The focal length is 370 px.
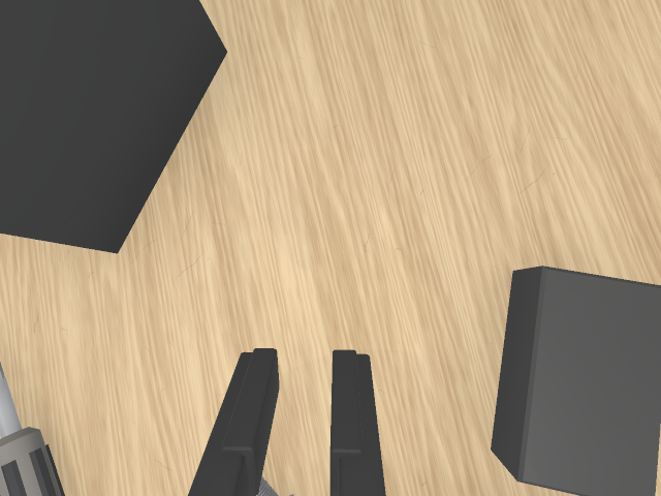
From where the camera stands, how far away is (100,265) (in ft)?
0.551

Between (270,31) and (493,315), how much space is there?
0.166 m

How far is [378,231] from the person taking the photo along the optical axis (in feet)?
0.523

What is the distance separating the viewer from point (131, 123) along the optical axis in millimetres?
141

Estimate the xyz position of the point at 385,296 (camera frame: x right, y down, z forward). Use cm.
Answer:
(2.4, 2.0, 15.6)

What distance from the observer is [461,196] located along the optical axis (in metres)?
0.159

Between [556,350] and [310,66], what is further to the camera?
[310,66]

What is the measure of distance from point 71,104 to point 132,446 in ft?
0.447

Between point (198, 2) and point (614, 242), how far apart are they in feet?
0.637

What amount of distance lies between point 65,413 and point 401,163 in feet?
0.604

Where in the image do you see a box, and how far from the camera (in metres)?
(94, 111), 0.124 metres

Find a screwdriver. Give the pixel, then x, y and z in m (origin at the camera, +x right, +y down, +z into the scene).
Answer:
(24, 455), at (-0.122, 0.082, 0.145)

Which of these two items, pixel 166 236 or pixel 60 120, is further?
pixel 166 236

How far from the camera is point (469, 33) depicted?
16.8cm

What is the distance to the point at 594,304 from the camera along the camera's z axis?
4.84 inches

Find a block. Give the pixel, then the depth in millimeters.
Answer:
(580, 383), 120 millimeters

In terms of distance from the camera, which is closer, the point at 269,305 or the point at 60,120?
the point at 60,120

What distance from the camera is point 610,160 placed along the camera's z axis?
0.510 feet

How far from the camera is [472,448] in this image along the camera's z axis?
14.5 cm

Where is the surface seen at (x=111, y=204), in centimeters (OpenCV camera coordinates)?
(-9.0, -1.8, 15.0)
